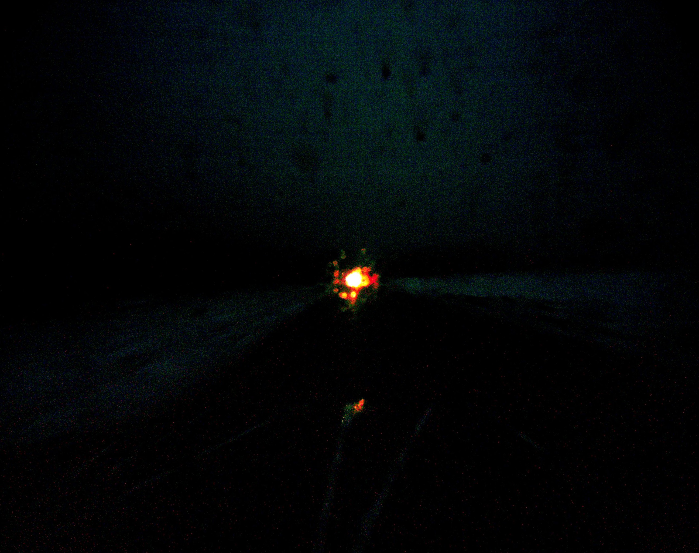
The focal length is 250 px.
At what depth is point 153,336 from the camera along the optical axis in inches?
449

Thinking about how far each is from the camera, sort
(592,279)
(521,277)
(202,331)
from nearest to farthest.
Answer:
(202,331)
(592,279)
(521,277)

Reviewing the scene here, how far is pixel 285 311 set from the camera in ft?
47.6

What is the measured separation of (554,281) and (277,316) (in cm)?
2990

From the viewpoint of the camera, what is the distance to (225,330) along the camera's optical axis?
35.0 ft

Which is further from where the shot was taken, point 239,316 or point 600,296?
point 239,316

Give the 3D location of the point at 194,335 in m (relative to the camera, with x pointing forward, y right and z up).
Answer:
(10.65, -6.80, -2.45)

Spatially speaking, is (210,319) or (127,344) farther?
(210,319)

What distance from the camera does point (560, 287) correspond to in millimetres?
19374

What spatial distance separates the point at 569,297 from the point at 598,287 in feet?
26.3

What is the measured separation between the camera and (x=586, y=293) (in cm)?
1447

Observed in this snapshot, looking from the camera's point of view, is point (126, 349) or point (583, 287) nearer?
point (126, 349)

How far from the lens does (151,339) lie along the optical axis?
34.7ft

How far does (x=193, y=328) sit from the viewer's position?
13.1 m

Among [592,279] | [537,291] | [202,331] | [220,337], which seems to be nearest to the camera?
[220,337]

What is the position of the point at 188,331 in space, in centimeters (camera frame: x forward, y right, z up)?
(1228, -814, -261)

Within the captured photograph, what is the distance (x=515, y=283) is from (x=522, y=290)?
10095 mm

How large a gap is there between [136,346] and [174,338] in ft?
4.51

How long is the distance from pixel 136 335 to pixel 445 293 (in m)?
22.2

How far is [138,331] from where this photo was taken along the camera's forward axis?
1306cm

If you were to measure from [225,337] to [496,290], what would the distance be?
19316 millimetres

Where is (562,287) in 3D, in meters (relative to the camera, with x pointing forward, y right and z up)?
(19.17, 16.56, -0.67)

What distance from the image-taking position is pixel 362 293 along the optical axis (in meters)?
24.9
